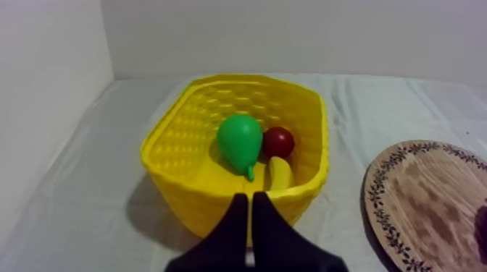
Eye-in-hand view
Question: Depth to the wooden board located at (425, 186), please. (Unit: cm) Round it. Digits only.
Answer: 33

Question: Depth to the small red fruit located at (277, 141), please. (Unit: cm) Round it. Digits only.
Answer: 38

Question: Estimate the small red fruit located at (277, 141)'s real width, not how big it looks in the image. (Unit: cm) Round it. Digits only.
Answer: 4

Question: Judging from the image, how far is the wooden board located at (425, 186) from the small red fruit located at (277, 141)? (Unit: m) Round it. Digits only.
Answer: 0.22

